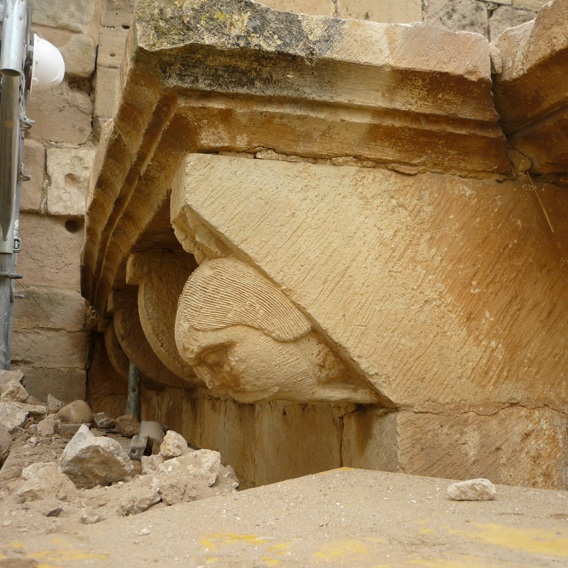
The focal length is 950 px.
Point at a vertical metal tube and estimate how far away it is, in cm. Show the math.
Location: (133, 391)
Endpoints: (130, 360), (136, 419)
Apparent size = sqrt((136 - 130)**2 + (419 - 360)**2) = 59 px
Real size ~ 22.0 cm
Distance = focal length * real size / apparent size = 950 * 22.0 / 59 = 354.2 cm
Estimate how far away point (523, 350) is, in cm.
215.8
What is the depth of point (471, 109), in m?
2.129
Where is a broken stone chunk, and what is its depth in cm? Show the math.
Location: (94, 460)
Endpoints: (63, 452), (131, 469)
Apparent size = sqrt((131 - 63)**2 + (469 - 452)**2) = 70 px
Real size ~ 15.0 cm
Distance = focal length * real size / apparent size = 950 * 15.0 / 70 = 203.6 cm
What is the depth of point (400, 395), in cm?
208.0
